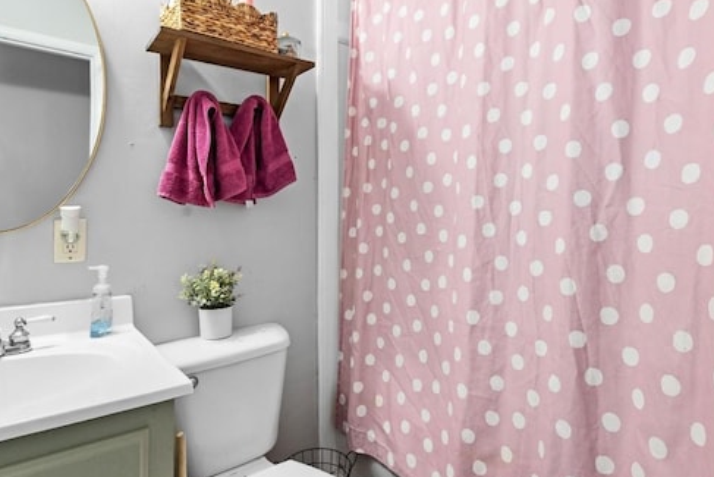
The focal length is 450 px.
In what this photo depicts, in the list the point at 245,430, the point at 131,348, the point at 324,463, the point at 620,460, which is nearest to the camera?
the point at 620,460

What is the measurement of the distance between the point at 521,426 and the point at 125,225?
3.81 ft

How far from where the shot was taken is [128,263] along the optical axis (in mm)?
1280

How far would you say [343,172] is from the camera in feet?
5.41

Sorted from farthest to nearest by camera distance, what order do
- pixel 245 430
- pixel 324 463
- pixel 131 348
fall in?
pixel 324 463
pixel 245 430
pixel 131 348

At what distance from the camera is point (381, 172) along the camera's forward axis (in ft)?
4.82

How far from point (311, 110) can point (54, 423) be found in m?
1.18

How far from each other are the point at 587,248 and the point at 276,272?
38.9 inches

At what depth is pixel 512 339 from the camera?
1095mm

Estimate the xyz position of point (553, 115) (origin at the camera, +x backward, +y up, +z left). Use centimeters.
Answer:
(-98, 28, -44)

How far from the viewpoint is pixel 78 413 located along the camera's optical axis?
0.76m

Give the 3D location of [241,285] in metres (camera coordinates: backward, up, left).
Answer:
(-1.48, -0.15, 0.38)

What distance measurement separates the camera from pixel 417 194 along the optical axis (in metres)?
1.35

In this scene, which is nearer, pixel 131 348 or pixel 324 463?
pixel 131 348

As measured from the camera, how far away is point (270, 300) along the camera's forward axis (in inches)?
61.1

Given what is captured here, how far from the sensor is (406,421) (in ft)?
4.61

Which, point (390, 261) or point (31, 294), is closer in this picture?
point (31, 294)

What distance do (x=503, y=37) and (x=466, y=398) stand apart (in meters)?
0.91

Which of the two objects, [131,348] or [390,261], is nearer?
[131,348]

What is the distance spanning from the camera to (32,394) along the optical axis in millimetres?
1015

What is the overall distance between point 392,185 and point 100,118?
0.86 meters

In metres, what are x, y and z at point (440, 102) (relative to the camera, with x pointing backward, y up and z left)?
(-1.26, 0.39, -0.24)

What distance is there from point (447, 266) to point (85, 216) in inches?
39.3
